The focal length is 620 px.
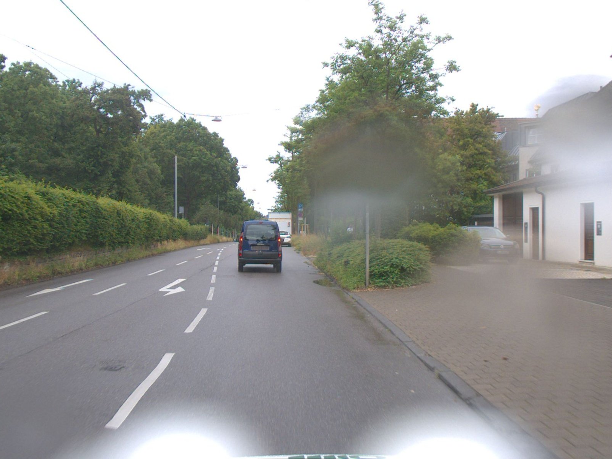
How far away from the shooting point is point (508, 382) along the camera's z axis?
597cm

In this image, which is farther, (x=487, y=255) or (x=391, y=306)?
(x=487, y=255)

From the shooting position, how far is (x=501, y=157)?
41604 mm

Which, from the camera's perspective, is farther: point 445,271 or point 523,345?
point 445,271

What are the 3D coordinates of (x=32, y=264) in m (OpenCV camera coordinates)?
(-8.66, 1.07, 19.56)

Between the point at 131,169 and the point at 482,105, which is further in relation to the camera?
the point at 131,169

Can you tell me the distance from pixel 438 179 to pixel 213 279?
22589 millimetres

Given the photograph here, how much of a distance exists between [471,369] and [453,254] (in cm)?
1604

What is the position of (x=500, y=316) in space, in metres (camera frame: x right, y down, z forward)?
(3.09, 1.32, 9.82)

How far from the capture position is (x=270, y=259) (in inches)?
858

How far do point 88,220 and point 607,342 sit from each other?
21.1 m

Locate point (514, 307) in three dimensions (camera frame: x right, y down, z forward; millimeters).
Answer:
(3572, 1275, 10586)

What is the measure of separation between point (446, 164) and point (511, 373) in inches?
1328

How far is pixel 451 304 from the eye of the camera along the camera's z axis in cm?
1150

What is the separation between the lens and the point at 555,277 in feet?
55.2

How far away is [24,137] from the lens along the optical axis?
136ft

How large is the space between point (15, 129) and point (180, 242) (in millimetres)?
14911

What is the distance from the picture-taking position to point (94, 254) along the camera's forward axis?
26.2m

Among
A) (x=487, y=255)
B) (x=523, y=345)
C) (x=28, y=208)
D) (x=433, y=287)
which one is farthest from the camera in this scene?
(x=487, y=255)

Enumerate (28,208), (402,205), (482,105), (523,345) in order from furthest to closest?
1. (482,105)
2. (402,205)
3. (28,208)
4. (523,345)

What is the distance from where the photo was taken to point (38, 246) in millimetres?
19809

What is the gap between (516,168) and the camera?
1689 inches

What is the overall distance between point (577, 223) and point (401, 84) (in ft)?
37.3
